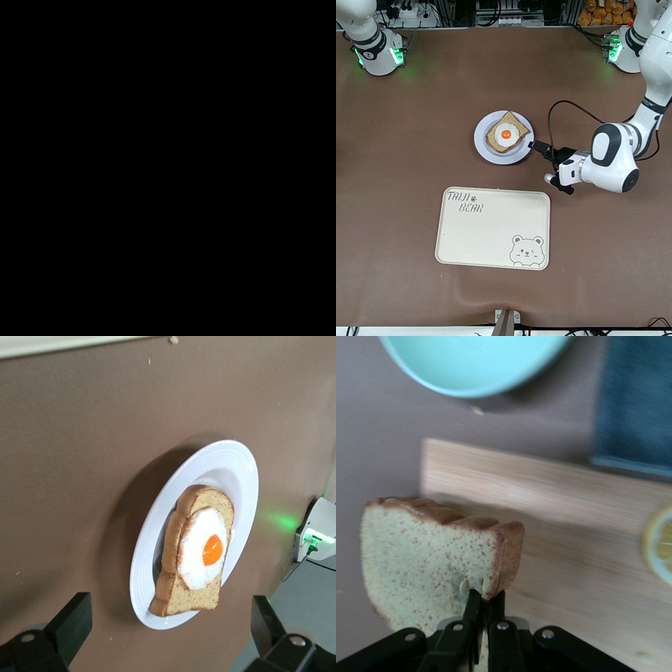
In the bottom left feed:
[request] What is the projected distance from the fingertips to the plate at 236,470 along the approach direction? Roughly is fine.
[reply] 0.15 m
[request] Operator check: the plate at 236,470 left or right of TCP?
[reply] right
